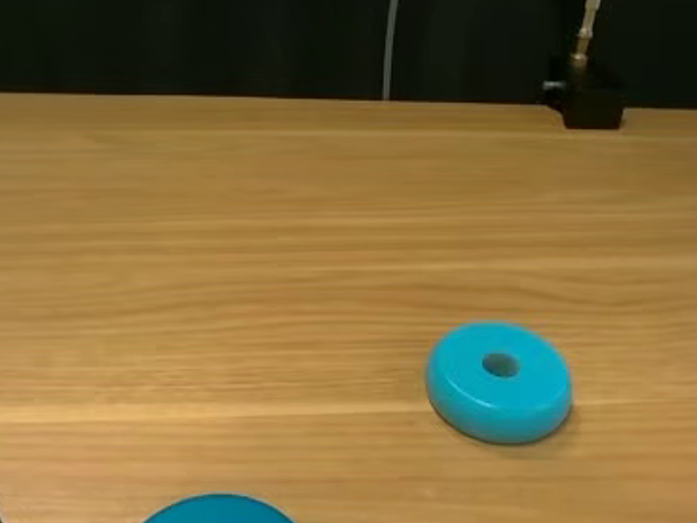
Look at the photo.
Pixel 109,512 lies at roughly 26.4 centimetres from the camera.
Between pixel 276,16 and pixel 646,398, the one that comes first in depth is pixel 646,398.
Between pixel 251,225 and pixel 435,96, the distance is 33.1 centimetres.
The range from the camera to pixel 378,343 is 35.4 centimetres.
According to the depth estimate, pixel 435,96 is 70.4 centimetres from the camera.
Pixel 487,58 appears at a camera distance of 68.8 centimetres.
